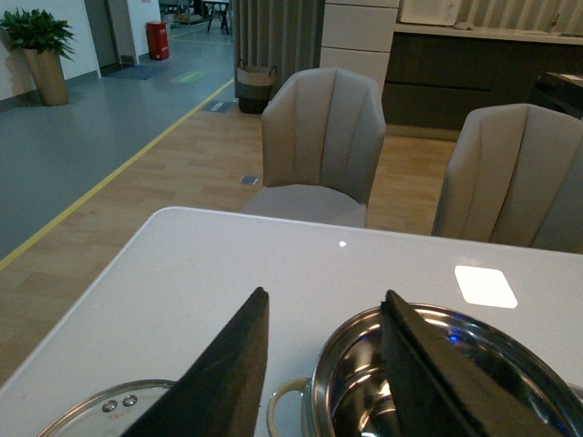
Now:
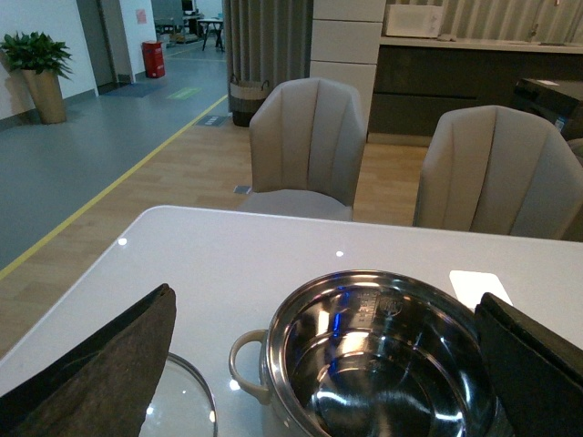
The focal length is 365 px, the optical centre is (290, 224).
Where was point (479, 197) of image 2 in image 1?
[503, 200]
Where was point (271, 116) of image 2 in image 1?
[285, 108]
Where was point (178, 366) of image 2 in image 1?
hidden
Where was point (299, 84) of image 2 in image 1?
[314, 74]
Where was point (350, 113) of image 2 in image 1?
[368, 106]
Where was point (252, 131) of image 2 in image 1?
[264, 123]
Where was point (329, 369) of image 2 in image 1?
[370, 413]
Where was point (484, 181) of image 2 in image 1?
[509, 184]
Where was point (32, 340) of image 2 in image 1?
[36, 364]
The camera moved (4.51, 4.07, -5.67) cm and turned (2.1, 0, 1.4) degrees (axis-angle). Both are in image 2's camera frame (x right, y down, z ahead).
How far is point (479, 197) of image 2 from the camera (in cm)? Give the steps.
Match in image 1: (503, 200)
Lens distortion: small
Without the rotation = (503, 200) rotated by (-2.1, 0, -1.4) degrees = (502, 208)
Shift in x = 502 − 479 = 23 px
Pixels from centre = 502 − 290 = 212 px
Depth = (focal length × move right − pixels from centre × move ahead) / shift = (365 × 4.51 − 212 × (-5.67)) / 23 = (1646.15 − (-1202.04)) / 23 = 2848.19 / 23 = 123.8 cm
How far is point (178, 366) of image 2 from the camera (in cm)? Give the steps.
Match in image 1: hidden, so can't triangulate
Depth by eye ≈ 48.6 cm
